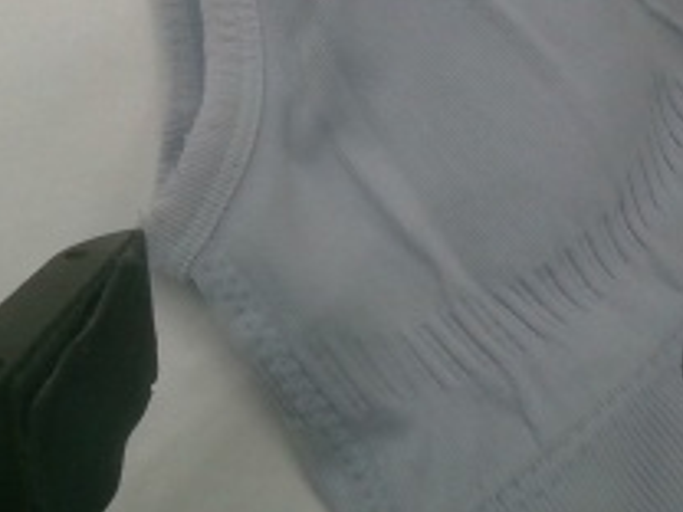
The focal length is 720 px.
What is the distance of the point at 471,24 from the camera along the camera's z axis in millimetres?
182

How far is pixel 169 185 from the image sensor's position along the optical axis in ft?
0.51

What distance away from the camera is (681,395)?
0.16 metres

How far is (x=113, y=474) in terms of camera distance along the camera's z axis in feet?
0.27

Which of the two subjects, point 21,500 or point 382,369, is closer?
point 21,500

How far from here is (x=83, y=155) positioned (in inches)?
6.54

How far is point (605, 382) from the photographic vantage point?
0.16 metres

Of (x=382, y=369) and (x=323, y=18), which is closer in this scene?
(x=382, y=369)

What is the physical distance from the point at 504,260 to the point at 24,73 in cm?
12.4

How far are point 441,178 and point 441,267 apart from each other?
0.02 m

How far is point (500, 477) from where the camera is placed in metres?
0.15

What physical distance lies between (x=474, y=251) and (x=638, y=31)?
0.08 m

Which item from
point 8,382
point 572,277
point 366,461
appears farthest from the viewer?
point 572,277

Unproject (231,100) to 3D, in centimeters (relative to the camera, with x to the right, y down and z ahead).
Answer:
(-2.5, -3.6, 16.1)

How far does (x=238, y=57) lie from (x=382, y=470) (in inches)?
3.85

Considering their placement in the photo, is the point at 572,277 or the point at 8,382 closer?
the point at 8,382

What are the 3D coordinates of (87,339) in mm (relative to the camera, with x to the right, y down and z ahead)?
(-27, 9, 77)

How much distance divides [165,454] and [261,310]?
0.109ft

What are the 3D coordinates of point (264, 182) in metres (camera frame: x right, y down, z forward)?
(-0.017, -0.016, 0.156)

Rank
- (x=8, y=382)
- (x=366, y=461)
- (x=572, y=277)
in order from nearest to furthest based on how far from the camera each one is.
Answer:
(x=8, y=382) → (x=366, y=461) → (x=572, y=277)

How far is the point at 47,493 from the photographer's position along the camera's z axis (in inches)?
2.70

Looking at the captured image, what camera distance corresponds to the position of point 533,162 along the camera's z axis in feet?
0.56
